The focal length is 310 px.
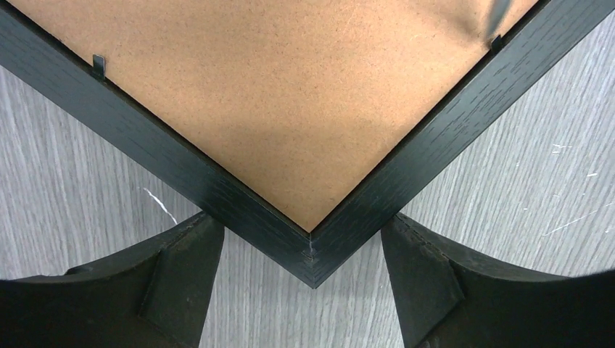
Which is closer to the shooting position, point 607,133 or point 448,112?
point 448,112

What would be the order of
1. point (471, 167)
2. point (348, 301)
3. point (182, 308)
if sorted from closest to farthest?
1. point (182, 308)
2. point (471, 167)
3. point (348, 301)

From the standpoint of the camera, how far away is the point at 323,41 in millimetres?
108

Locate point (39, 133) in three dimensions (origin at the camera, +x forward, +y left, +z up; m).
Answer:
(0.141, 0.122, 0.020)

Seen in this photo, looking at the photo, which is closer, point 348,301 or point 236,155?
point 236,155

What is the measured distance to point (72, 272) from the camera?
0.235 ft

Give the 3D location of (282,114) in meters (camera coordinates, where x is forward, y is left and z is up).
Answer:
(0.117, 0.009, 0.023)

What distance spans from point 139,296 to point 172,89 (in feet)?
0.24

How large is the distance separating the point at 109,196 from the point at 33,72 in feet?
0.20

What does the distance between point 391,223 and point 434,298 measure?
4.4 centimetres

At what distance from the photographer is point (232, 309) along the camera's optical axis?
173mm

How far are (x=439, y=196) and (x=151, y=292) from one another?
12.5 centimetres

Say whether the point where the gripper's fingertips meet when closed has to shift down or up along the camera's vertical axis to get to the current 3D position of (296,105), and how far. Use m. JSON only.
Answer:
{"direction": "up", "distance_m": 0.044}

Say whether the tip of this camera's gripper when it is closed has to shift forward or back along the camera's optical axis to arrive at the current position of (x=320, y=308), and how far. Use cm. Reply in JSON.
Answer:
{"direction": "forward", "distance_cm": 2.2}

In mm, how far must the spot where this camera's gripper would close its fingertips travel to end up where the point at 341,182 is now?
32

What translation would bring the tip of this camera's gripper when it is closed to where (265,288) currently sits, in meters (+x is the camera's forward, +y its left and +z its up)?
(0.018, 0.020, -0.043)

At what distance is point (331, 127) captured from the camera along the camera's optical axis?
118 mm

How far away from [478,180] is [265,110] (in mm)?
102

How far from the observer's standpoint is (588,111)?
13.3 centimetres

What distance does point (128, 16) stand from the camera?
10.7cm

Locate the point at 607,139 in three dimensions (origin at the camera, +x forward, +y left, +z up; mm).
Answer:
(137, -133, 16)

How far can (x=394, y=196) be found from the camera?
123mm

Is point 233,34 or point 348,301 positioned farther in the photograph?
point 348,301

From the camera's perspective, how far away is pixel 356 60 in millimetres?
110

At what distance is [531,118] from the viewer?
135mm

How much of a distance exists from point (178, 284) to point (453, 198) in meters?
0.12

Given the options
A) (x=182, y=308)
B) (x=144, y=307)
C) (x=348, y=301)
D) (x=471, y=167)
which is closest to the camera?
(x=144, y=307)
